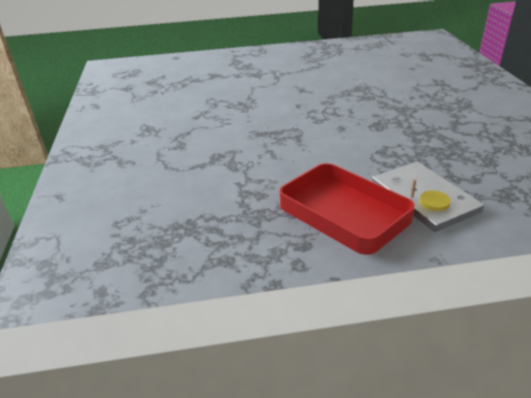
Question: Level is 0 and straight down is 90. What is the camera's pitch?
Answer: Approximately 35°

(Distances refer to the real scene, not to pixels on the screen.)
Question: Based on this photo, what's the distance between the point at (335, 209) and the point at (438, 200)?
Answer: Approximately 16.4 cm

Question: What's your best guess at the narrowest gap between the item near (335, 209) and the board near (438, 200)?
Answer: Approximately 0.5 cm

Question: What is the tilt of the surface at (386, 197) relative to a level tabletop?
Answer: Approximately 90°

